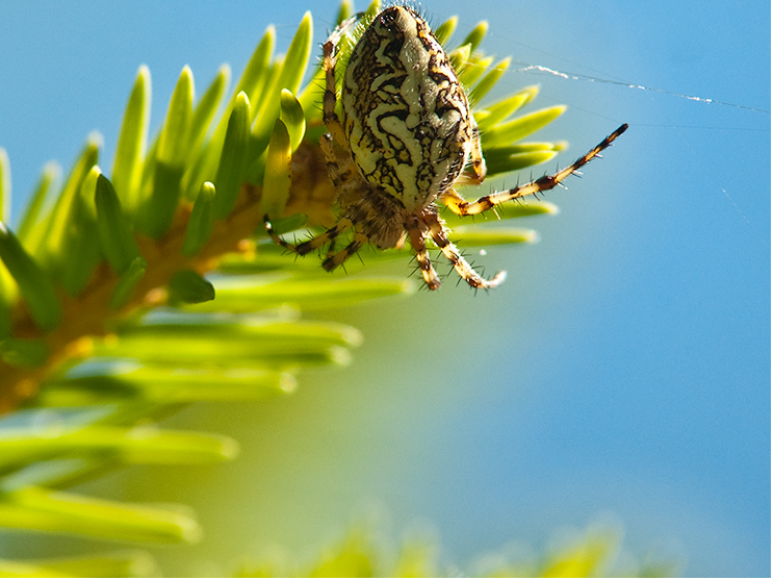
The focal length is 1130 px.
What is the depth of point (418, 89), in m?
0.06
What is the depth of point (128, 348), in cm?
5.5
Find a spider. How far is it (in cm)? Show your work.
Location: (405, 149)
Edge pixels: (380, 11), (433, 290)
Size in the image = √((433 − 380)² + (290 − 11)²) = 284 px
Actual size ≈ 1.4 cm
Depth = focal length × actual size ÷ size in the image = 1130 × 1.4 ÷ 284 = 5.6 cm
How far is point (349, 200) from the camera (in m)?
0.06
